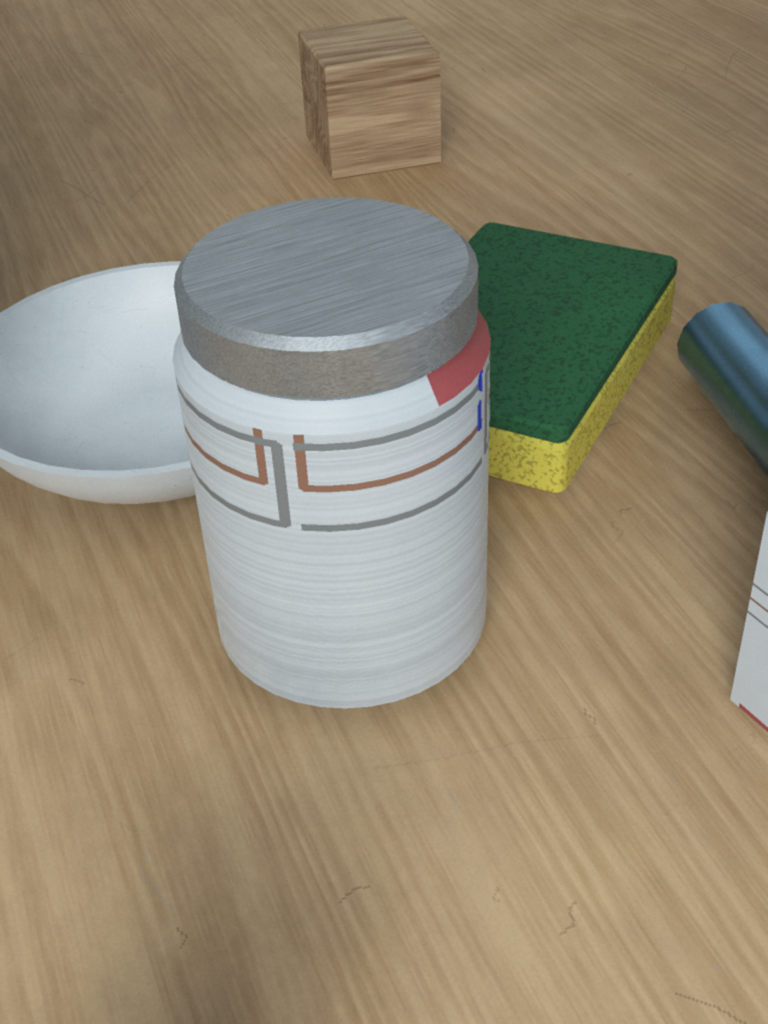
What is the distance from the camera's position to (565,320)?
15.96 inches

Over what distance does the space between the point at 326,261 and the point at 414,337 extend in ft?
0.106

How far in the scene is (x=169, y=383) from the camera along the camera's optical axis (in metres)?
0.425

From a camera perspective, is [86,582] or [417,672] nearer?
[417,672]

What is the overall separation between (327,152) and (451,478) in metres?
0.311

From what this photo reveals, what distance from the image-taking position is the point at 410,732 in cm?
30.9

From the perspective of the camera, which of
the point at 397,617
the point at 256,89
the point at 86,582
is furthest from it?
the point at 256,89

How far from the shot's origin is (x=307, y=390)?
0.828ft

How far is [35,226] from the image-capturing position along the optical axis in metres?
0.528

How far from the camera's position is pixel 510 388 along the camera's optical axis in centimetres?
37.7

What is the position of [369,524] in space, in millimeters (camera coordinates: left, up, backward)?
(3, -3, -272)

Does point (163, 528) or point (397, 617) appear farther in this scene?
point (163, 528)

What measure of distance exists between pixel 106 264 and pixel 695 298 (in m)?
0.227

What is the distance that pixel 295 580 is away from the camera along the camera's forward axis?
11.14 inches

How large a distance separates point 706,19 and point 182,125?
29.6cm

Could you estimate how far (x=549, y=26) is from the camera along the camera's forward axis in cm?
69.0

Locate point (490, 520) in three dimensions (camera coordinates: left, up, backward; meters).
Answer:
(-0.031, -0.002, -0.370)
